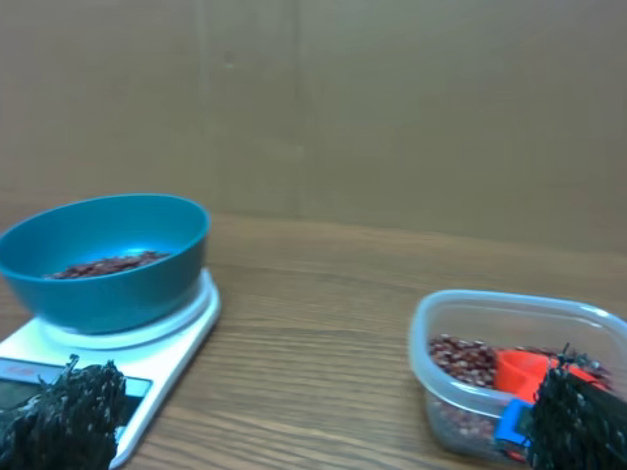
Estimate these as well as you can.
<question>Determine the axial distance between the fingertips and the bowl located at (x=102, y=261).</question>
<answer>11.6 inches</answer>
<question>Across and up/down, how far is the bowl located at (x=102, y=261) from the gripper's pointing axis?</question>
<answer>9.1 inches to the left, 5.1 inches down</answer>
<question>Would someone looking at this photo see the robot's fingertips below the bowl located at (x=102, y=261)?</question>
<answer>yes</answer>
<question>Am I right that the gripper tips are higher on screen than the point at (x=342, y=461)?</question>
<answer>yes</answer>
